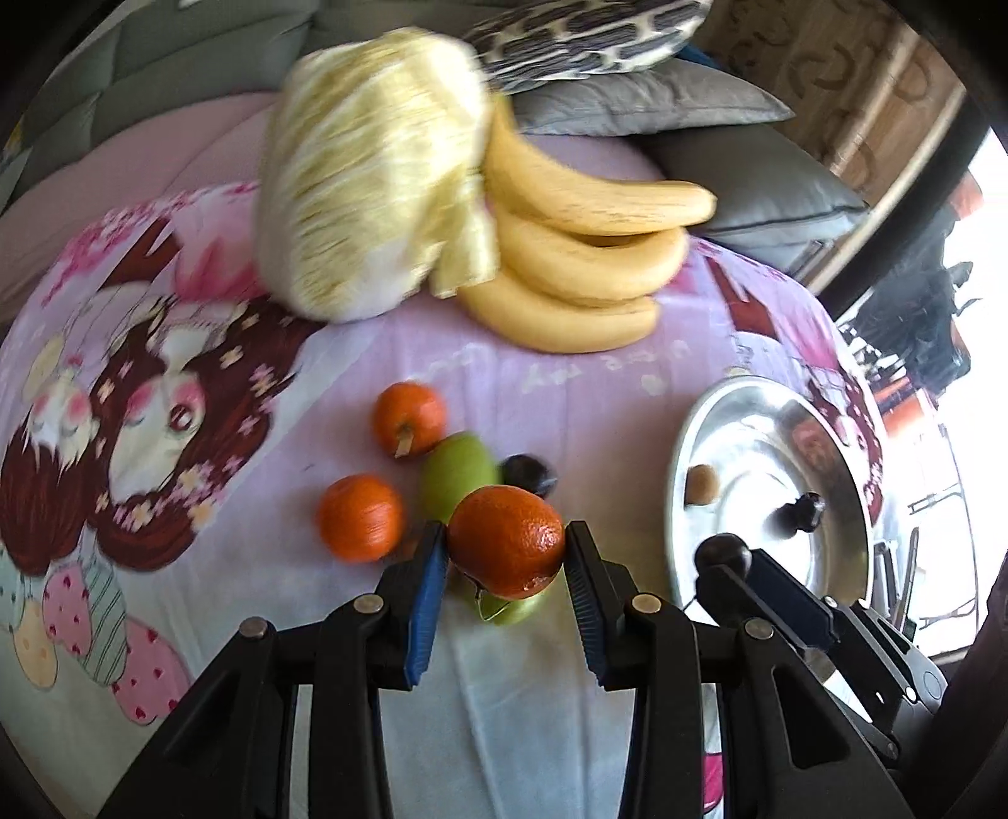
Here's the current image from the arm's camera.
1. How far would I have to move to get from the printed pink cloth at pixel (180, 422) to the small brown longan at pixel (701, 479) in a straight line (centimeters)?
Roughly 31.1 centimeters.
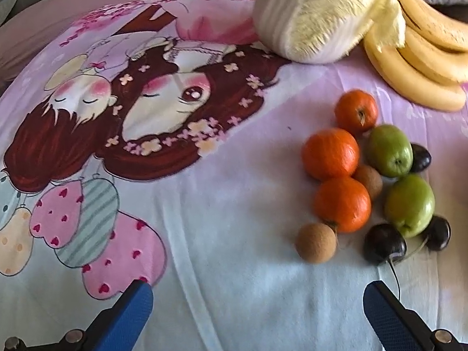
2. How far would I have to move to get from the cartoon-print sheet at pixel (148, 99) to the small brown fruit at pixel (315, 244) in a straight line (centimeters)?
Roughly 19.5 centimeters.
